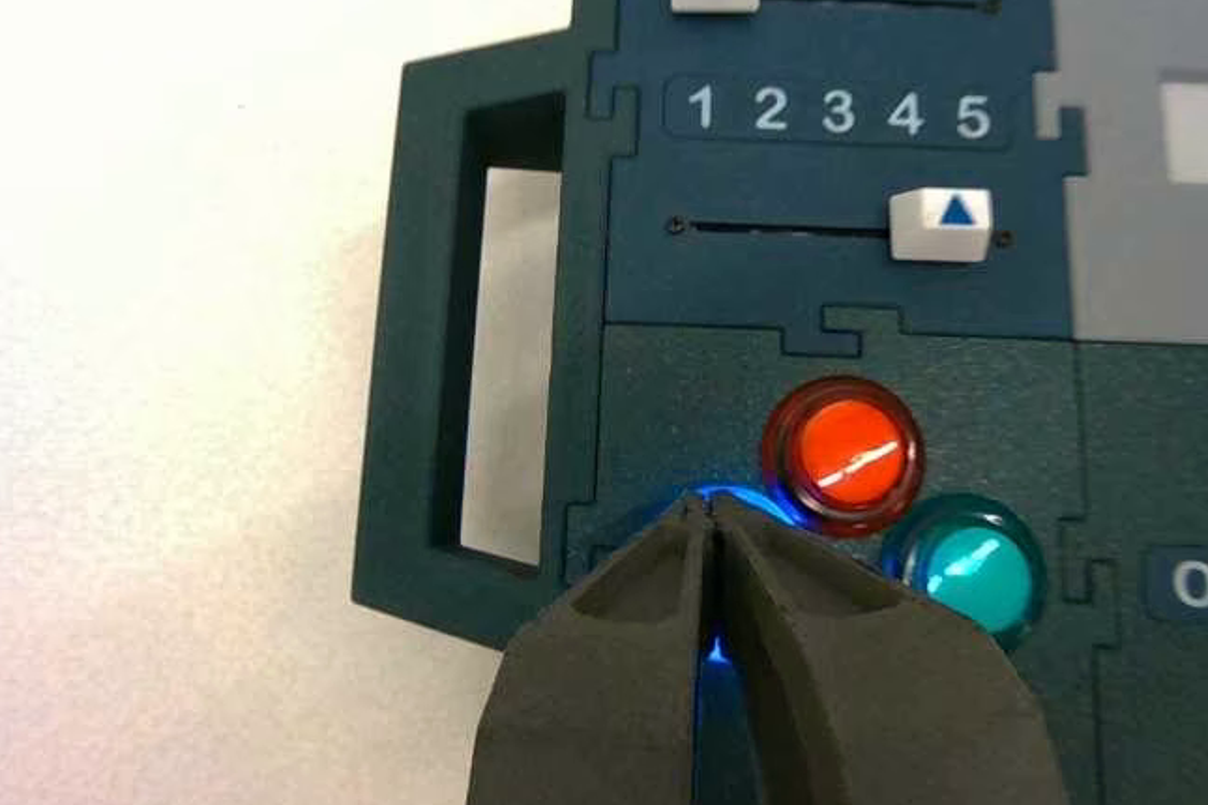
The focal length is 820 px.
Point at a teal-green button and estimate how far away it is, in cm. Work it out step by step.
Location: (974, 575)
Edges: (932, 544), (1031, 603)
Size in pixels = √((1031 - 932)² + (603 - 544)²) = 115 px
Real size ≈ 2.2 cm
Distance from the camera = focal length · real size / size in pixels = 820 · 2.2 / 115 = 15.7 cm
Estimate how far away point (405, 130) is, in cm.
17.8
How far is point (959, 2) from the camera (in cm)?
18.5
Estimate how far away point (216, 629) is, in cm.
24.3
